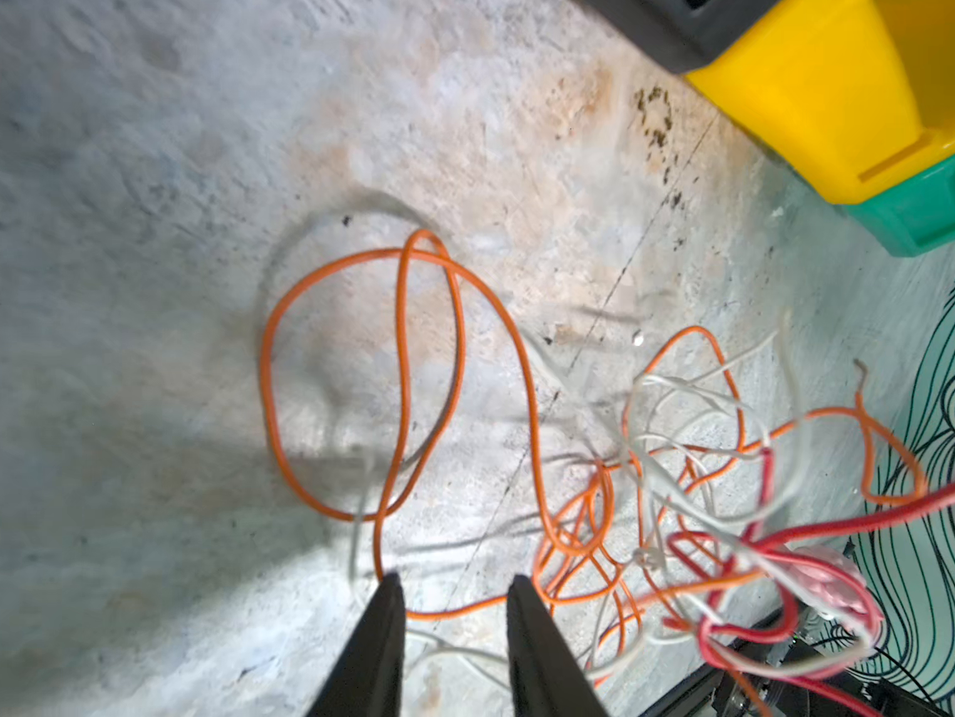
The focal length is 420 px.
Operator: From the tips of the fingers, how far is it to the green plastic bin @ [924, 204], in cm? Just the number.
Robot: 23.3
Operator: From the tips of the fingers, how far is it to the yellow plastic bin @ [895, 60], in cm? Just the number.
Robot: 16.2
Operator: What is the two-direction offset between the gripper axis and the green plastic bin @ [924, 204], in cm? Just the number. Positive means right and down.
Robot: 19.4, -6.1
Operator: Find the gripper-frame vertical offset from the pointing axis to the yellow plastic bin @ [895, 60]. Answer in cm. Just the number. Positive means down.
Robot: -10.1
